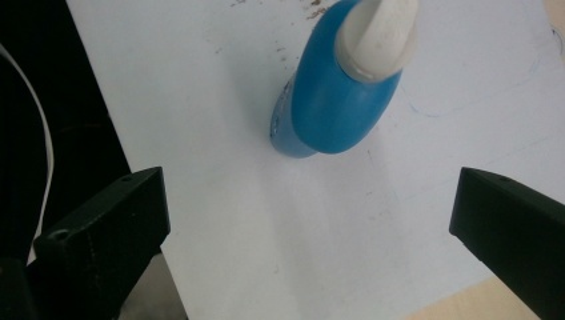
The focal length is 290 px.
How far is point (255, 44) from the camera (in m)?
0.299
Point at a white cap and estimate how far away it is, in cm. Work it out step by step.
Pixel: (375, 42)
Edges: (336, 41), (415, 41)
Size in the image = 415 - 336 = 79 px
Actual size ≈ 3.1 cm
Depth = focal length × actual size / size in the image = 290 × 3.1 / 79 = 11.4 cm
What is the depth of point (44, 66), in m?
0.341
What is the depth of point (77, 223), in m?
0.061
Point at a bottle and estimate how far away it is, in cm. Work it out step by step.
Pixel: (336, 96)
Edges: (304, 53), (391, 97)
Size in the image = √((391 - 304)² + (97 - 53)²) = 97 px
Actual size ≈ 4.8 cm
Depth = focal length × actual size / size in the image = 290 × 4.8 / 97 = 14.4 cm
